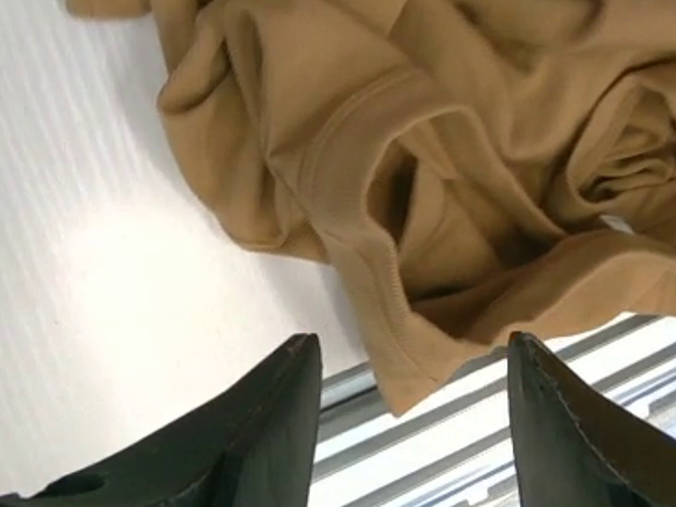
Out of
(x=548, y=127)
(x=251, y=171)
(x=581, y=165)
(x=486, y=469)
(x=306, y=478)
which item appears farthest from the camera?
(x=486, y=469)

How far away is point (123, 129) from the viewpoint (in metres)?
0.268

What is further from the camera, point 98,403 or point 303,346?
point 98,403

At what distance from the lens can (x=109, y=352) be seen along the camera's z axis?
0.948ft

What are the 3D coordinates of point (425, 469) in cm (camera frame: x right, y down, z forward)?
(4.5, 11.0, 36.1)

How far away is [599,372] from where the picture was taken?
1.266 ft

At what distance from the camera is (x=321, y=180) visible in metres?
0.229

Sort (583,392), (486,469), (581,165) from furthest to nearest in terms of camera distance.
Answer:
1. (486,469)
2. (581,165)
3. (583,392)

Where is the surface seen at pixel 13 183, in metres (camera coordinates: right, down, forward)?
(-0.113, -0.024, 0.260)

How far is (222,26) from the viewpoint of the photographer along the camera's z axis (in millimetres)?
236

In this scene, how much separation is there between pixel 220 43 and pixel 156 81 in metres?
0.037

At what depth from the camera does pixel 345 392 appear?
0.334m

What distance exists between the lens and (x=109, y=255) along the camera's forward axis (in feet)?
0.913

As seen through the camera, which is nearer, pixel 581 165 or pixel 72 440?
pixel 72 440

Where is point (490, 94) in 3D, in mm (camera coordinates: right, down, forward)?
(62, -65, 286)

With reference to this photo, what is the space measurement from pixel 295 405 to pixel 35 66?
18.6cm

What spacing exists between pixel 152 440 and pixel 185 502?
27 millimetres

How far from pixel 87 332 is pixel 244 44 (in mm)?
128

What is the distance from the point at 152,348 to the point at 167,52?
0.381 feet

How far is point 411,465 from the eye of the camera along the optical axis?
1.170ft

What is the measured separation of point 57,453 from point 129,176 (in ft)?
0.376

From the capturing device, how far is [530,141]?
30.3 cm
